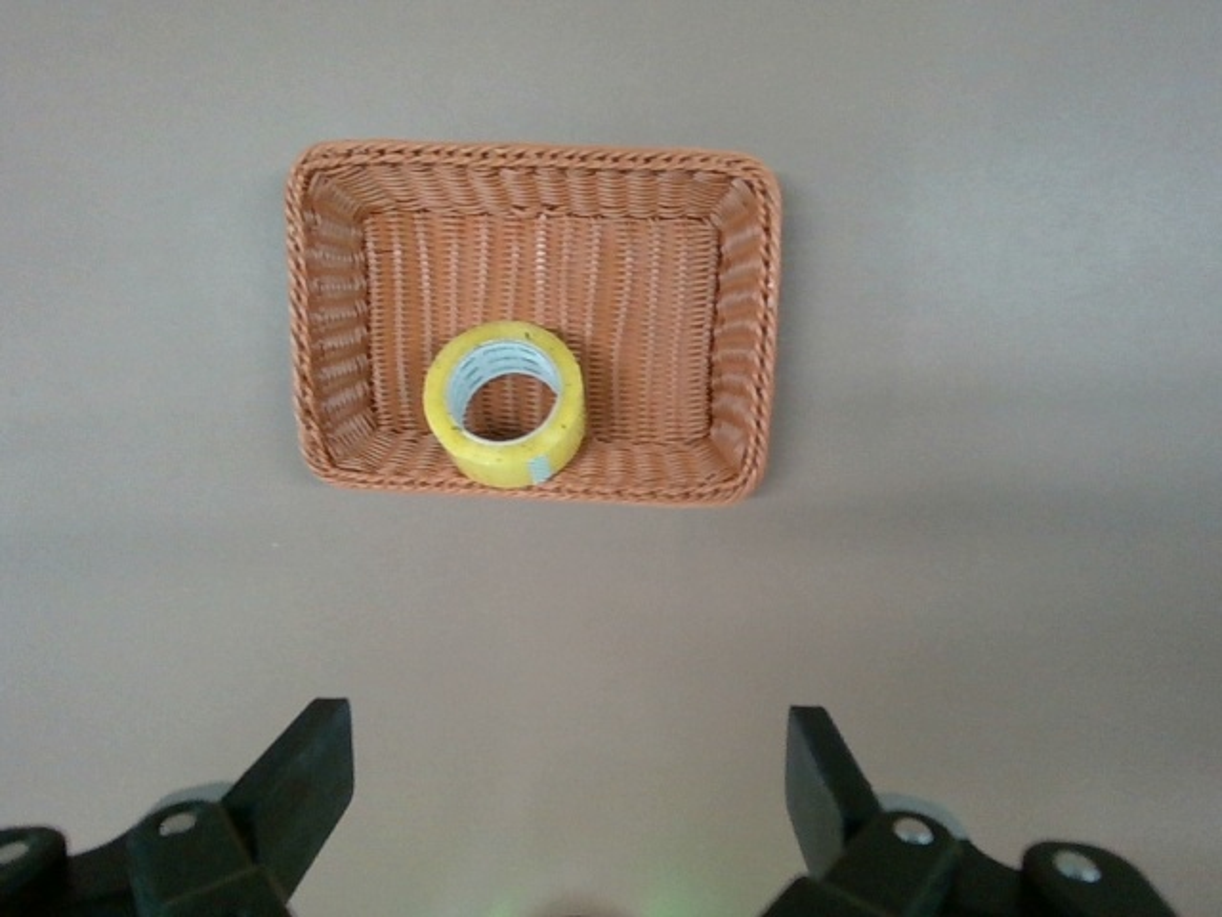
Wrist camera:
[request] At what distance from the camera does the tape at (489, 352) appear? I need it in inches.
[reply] 21.5 inches from the camera.
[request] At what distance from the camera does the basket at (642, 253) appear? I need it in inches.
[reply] 22.4 inches from the camera.
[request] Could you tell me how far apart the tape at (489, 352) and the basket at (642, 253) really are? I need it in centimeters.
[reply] roughly 14.0 centimeters
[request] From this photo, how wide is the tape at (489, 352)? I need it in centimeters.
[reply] That'd be about 11.1 centimeters.
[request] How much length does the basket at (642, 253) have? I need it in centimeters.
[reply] It measures roughly 34.8 centimeters.
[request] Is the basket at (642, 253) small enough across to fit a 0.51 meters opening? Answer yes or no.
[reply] Yes.
